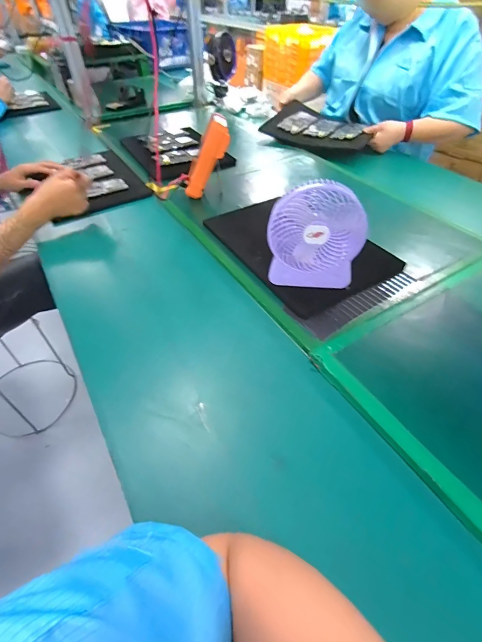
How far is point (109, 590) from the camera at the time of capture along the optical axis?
0.195 metres

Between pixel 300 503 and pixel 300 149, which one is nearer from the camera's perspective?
pixel 300 503

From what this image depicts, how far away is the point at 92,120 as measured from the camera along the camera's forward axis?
1.223 meters

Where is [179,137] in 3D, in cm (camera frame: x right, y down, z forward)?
(-19.6, -58.9, 106.6)

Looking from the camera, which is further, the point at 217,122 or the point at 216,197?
the point at 216,197

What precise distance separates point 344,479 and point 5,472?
1153 millimetres

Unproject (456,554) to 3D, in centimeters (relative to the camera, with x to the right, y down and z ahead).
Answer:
(21.1, 22.9, 32.5)

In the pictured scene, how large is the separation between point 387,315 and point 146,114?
4.383 ft

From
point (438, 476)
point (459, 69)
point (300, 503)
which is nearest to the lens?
point (438, 476)

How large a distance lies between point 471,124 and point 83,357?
3.979ft

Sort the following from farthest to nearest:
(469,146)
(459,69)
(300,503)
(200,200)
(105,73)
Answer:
(105,73) → (469,146) → (459,69) → (200,200) → (300,503)

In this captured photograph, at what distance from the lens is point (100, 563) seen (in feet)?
0.708

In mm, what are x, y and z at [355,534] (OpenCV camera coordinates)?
(131, 245, 381)

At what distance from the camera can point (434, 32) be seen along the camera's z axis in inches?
36.84

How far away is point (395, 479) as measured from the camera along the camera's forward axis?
0.389 meters

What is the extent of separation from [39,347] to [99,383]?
105.9cm

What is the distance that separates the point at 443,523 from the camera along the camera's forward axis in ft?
1.129

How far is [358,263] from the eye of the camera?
0.592 m

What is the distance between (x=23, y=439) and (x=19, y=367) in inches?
13.22

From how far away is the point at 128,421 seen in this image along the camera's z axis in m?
0.462

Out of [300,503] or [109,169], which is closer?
[300,503]

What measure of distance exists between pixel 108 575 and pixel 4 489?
3.774ft

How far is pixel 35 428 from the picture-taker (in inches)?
46.42
